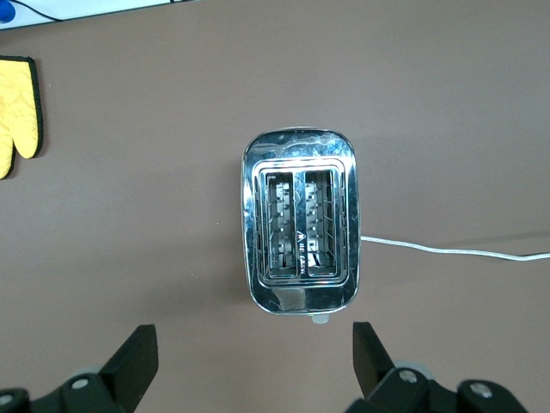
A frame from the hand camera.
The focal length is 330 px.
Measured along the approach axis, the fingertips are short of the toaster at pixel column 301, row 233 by 270 mm.
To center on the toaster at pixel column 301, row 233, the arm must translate right.
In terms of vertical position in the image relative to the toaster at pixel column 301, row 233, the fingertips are further down.
